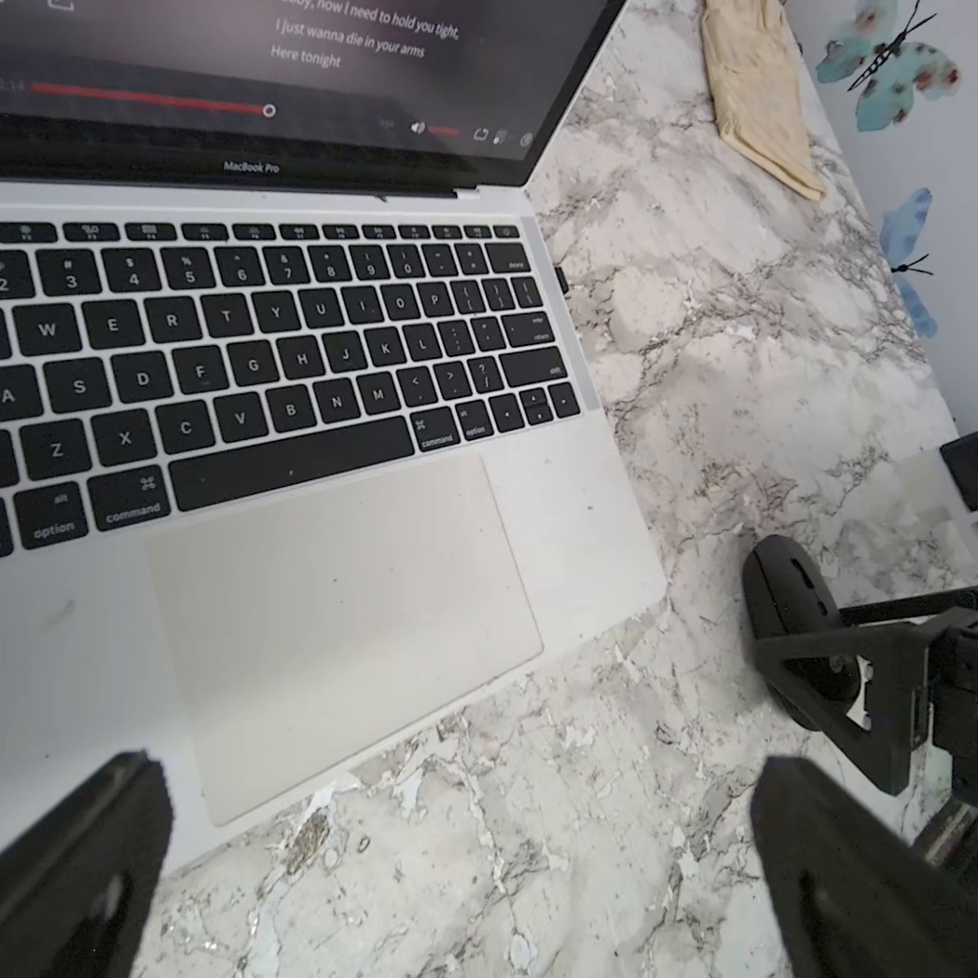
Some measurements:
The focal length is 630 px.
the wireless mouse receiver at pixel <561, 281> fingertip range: 11.5 inches
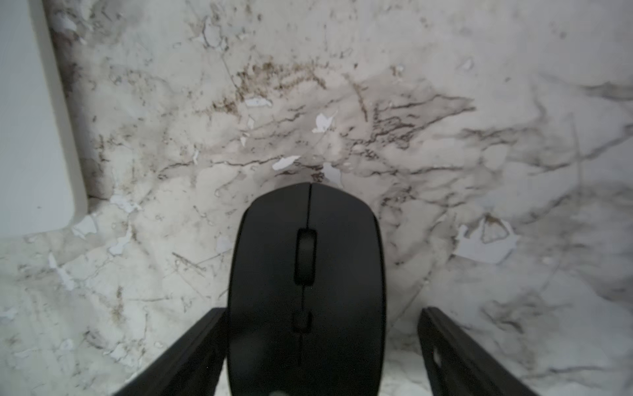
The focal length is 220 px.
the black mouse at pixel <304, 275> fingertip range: 1.2 inches
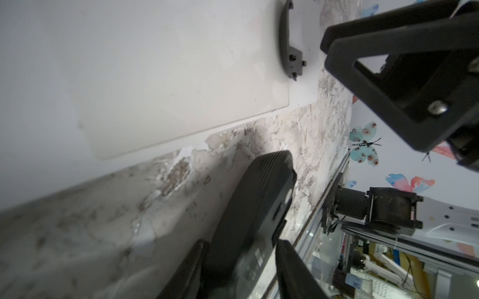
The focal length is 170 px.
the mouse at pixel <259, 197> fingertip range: 1.2 inches
